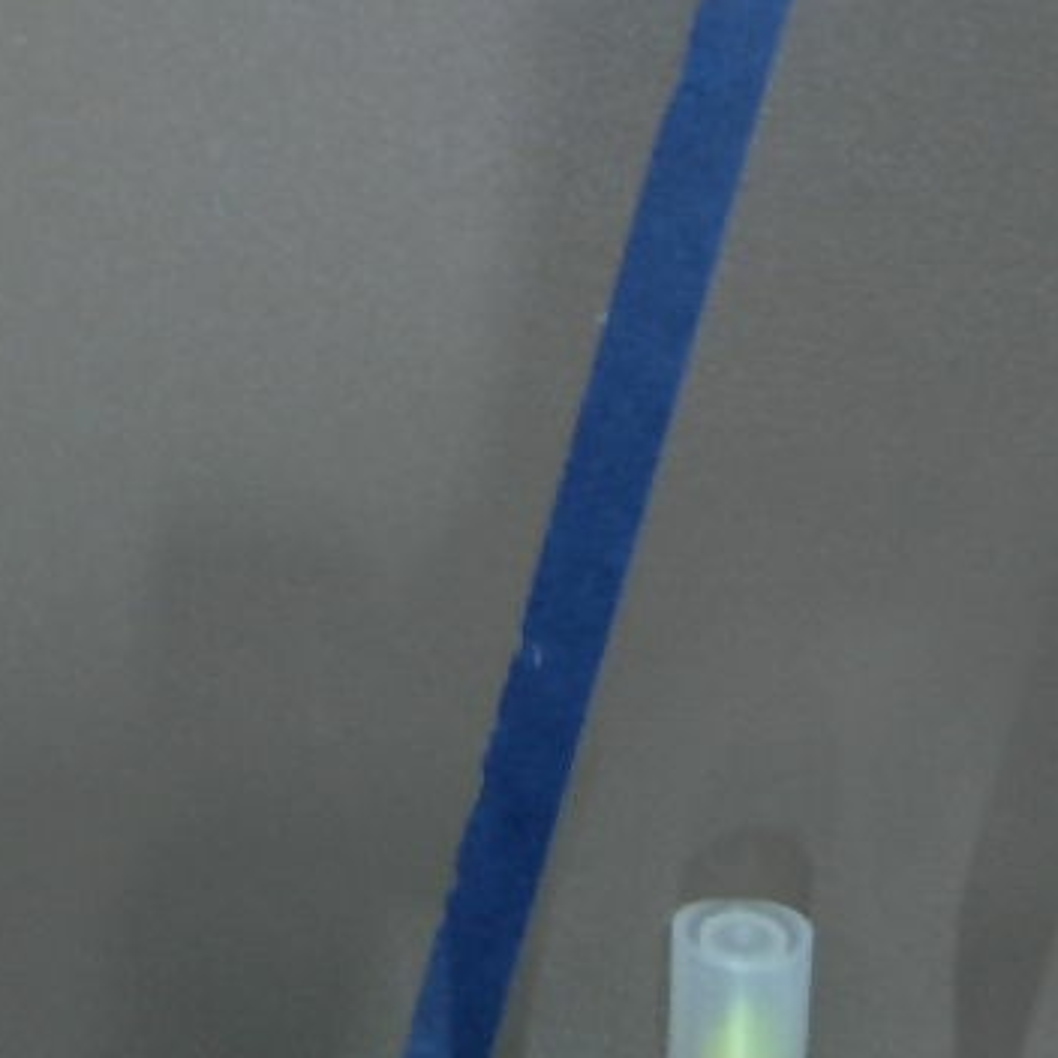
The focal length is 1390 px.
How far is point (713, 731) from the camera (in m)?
0.162
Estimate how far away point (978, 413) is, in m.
0.158
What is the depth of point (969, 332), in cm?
15.7
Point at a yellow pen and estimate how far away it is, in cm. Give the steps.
Pixel: (740, 1011)
Opposite edges: (669, 1013), (810, 1017)
Span in pixels = √((810 − 669)² + (1017 − 1013)²) = 141 px
Actual span ≈ 1.6 cm
Distance = focal length × actual span / span in pixels = 1390 × 1.6 / 141 = 15.8 cm
